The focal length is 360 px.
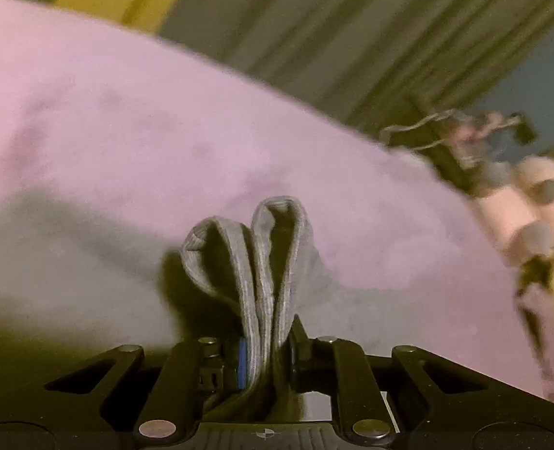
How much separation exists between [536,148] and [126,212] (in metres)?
1.716

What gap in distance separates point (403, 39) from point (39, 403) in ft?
4.749

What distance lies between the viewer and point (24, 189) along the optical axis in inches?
6.92

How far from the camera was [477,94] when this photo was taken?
4.884 feet

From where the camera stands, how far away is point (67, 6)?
734 millimetres

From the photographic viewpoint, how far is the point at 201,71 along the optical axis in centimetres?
38.4

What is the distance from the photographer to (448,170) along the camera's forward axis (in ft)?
4.000

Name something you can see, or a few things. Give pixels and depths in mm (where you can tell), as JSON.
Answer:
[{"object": "pink bed cover", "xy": [118, 110], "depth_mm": 262}, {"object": "pants", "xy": [263, 265]}]

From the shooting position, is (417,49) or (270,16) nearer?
(270,16)

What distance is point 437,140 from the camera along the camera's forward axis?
128.0 cm

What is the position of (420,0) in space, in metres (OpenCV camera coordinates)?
(0.515, -0.803, 1.047)

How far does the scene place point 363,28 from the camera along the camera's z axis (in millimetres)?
1121

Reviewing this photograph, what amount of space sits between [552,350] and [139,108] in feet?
3.394

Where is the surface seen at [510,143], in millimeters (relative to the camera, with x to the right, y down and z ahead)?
(1074, -386, 1402)

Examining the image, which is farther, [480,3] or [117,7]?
[480,3]

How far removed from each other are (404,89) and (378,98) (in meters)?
0.122

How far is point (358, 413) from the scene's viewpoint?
0.065m

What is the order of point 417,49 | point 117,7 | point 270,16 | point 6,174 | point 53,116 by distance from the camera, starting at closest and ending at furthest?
point 6,174
point 53,116
point 117,7
point 270,16
point 417,49
